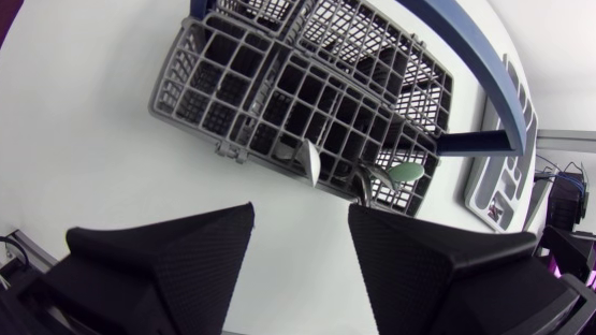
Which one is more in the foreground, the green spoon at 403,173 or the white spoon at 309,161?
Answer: the white spoon
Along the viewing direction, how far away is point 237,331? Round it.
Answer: around 0.28 meters
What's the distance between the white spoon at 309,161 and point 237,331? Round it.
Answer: around 0.29 meters
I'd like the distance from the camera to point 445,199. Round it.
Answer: around 0.37 meters
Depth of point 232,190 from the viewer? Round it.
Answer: around 0.26 meters
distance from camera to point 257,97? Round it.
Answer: around 0.14 meters
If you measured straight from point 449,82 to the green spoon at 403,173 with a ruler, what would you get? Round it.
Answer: around 0.12 meters
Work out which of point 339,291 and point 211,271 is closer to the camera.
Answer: point 211,271
